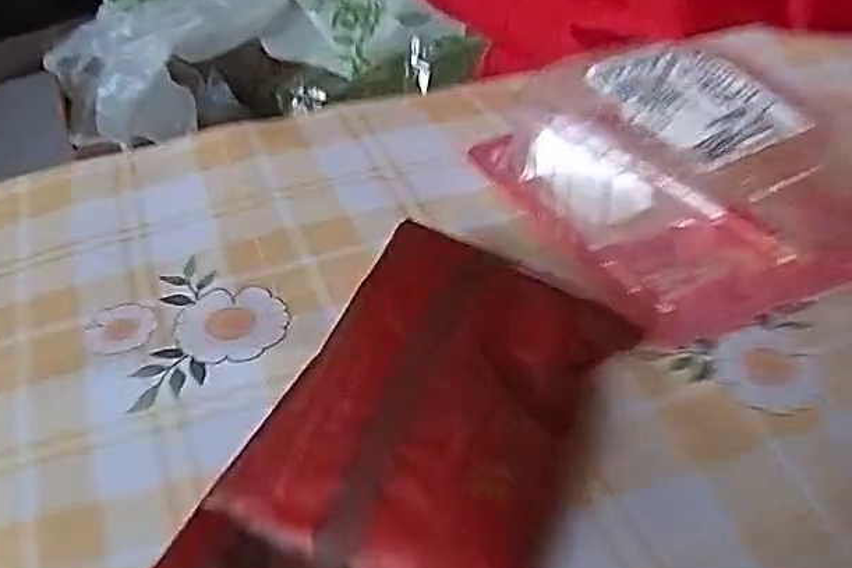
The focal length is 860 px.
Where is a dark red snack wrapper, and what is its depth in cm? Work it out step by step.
Pixel: (371, 542)
Edge pixels: (277, 405), (547, 542)
Apparent span = √((547 − 277)² + (542 − 405)²) = 303 px
Real span ≈ 7.9 cm
Distance = focal length × real span ÷ apparent span = 860 × 7.9 ÷ 303 = 22.4 cm
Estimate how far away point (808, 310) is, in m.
0.280
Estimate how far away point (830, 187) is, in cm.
33.5
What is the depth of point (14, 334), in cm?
28.1
